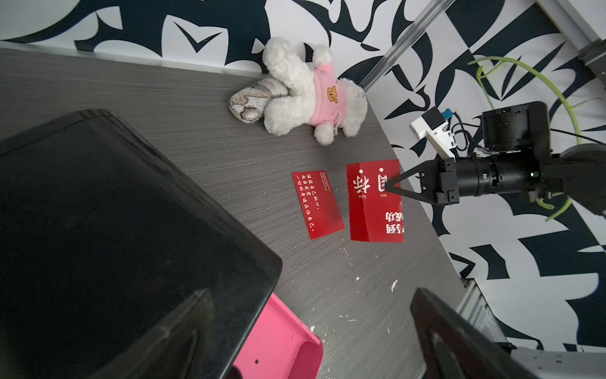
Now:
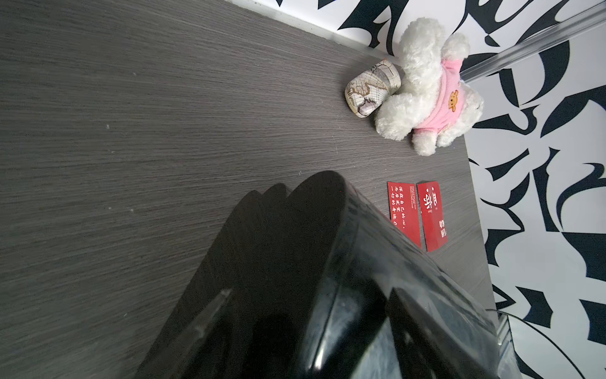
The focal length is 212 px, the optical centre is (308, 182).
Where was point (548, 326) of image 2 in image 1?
[507, 276]
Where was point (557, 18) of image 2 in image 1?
[407, 18]
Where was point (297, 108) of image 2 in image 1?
[180, 125]
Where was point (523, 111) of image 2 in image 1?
[417, 93]
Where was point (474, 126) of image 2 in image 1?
[388, 116]
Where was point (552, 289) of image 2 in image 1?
[495, 239]
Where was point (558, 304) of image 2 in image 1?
[506, 251]
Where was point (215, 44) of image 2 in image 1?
[91, 89]
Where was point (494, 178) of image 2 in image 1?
[418, 154]
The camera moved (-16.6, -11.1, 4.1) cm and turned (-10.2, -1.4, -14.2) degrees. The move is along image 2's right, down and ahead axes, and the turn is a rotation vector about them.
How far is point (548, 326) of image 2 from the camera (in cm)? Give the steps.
In image 1: (507, 276)
Lens distortion: small, but non-square pixels can throw off triangulation
Depth by eye ~ 62.0 cm
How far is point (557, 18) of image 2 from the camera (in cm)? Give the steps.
In image 1: (407, 18)
Lens distortion: small, but non-square pixels can throw off triangulation
Depth by eye ~ 52.3 cm
